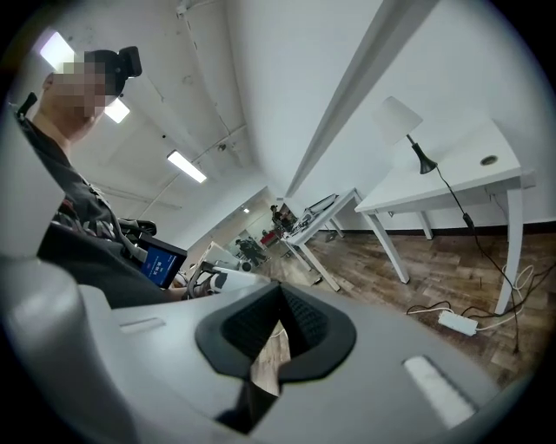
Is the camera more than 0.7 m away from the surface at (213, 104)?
Yes
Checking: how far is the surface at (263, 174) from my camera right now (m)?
Around 3.80 m
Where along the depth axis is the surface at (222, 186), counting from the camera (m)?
Around 3.66 m
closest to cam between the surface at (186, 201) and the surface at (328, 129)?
The surface at (328, 129)
